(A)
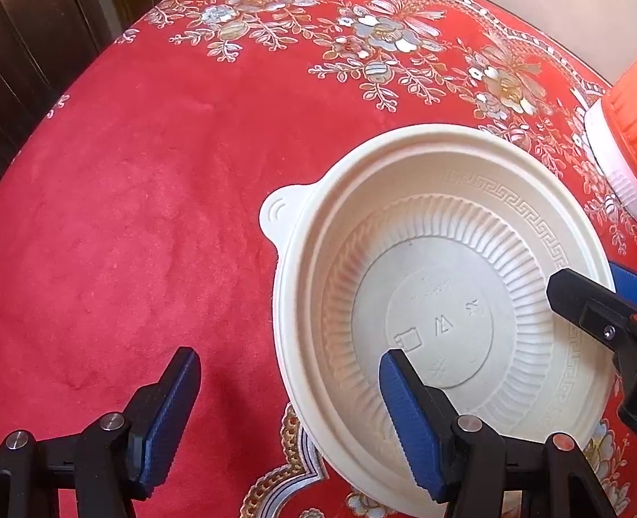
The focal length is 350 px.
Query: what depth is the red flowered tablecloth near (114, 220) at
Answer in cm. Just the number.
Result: 14.6
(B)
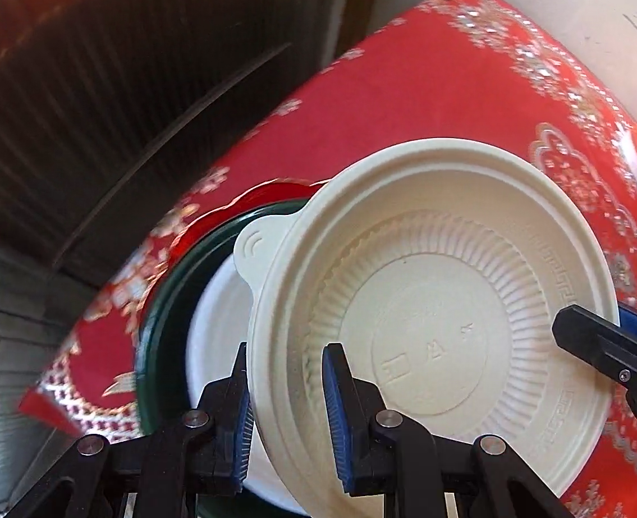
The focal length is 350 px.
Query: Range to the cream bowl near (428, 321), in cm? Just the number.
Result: 14.0
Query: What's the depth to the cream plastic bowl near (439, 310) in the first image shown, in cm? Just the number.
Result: 15.0
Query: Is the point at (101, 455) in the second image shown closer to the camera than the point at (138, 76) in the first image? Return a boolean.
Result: True
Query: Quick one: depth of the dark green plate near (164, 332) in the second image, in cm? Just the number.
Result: 13.9
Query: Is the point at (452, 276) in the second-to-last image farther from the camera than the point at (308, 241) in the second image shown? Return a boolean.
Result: True
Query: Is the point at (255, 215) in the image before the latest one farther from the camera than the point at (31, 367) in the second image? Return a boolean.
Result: False
